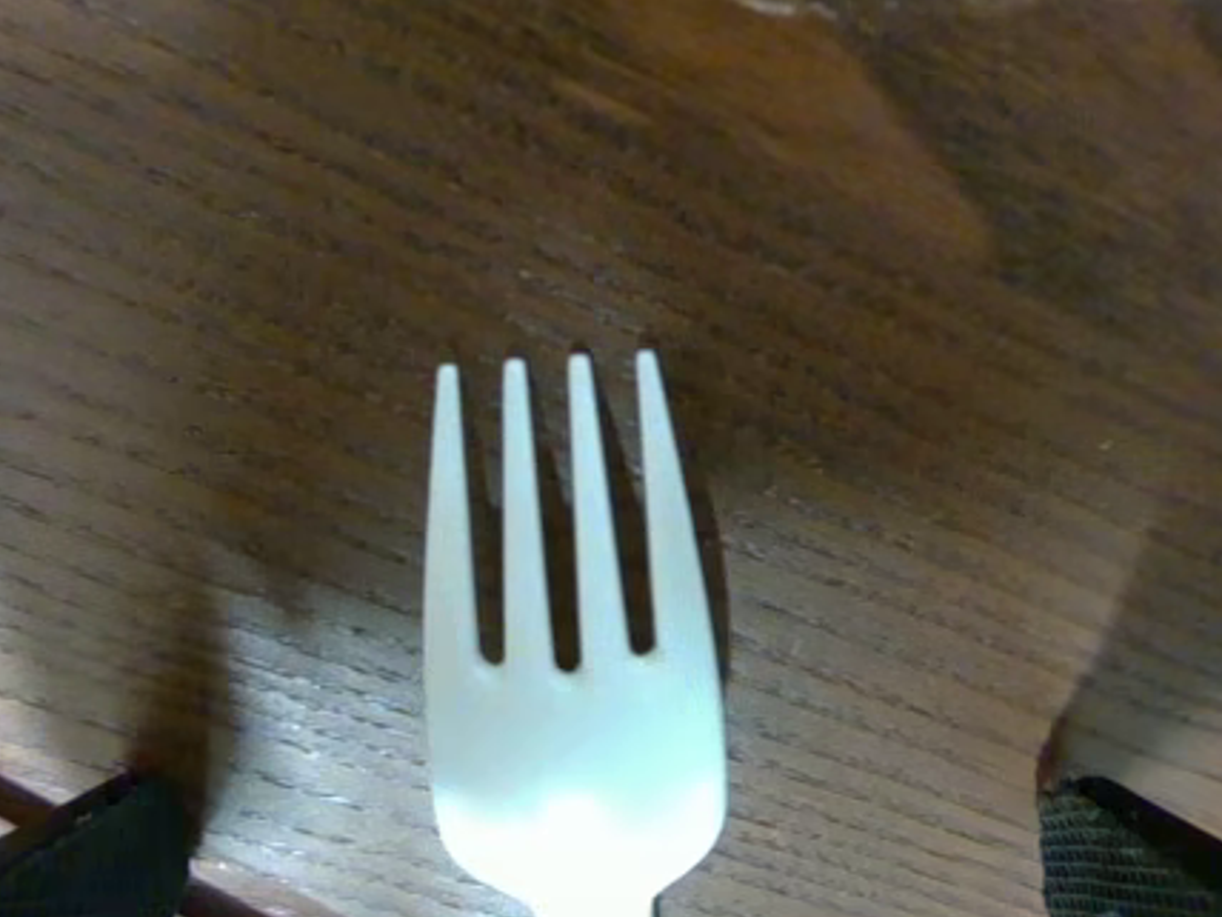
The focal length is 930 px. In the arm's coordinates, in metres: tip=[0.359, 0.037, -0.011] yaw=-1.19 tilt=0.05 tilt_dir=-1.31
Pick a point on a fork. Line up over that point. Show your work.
Fork: pixel (578, 755)
Spot straight below the gripper: (591, 826)
Error right in the image ≈ -0.001 m
Error up in the image ≈ 0.011 m
Image right, in the arm's axes = (cos(yaw), sin(yaw)) = (cos(-1.19), sin(-1.19)) = (0.372, -0.928)
Image up, in the arm's axes = (-sin(yaw), cos(yaw)) = (0.928, 0.372)
Move = error right × image right + error up × image up = -0.001 × (0.372, -0.928) + 0.011 × (0.928, 0.372) = (0.010, 0.005) m
New position = tip + move = (0.359, 0.037) + (0.010, 0.005) = (0.369, 0.042) m
Distance to move = √(0.010² + 0.005²) = 0.011 m
Lined up to begin with (within 0.02 m)? 0.011 < 0.02, so yes
